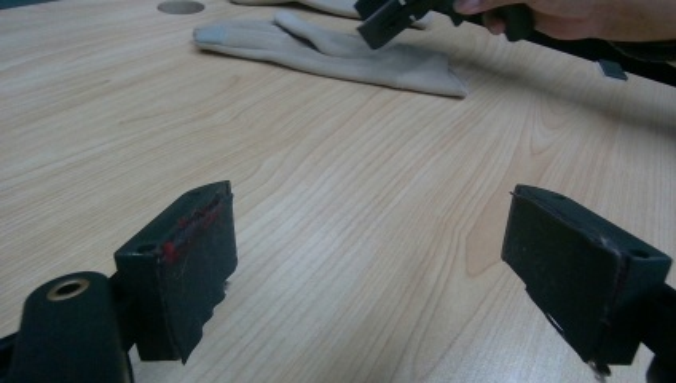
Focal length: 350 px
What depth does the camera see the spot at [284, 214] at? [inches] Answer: That's 7.1 in.
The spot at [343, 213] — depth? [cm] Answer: About 18.6 cm from the camera.
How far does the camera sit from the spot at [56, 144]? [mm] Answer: The spot at [56, 144] sits about 203 mm away.
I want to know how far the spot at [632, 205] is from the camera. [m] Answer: Approximately 0.215 m.
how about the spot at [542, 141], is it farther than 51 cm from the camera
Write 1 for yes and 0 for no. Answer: 0
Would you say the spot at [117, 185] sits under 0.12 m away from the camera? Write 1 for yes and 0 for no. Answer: 0
